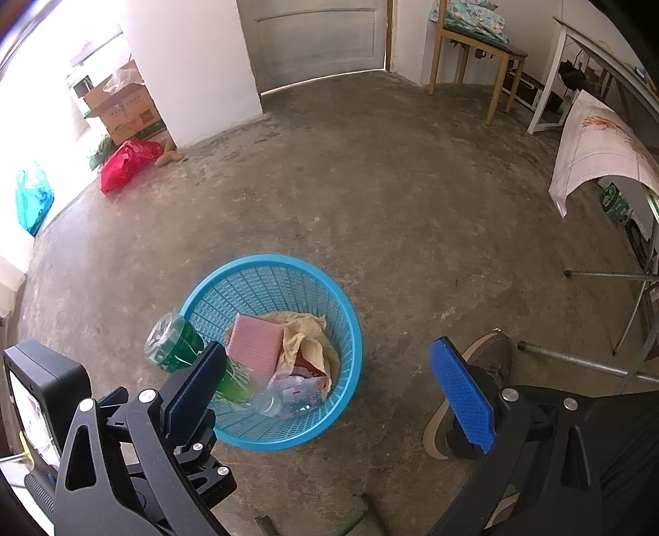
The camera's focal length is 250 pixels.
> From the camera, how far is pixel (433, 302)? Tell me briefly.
19.9 in.
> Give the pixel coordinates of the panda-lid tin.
I don't see the panda-lid tin anywhere in the frame.
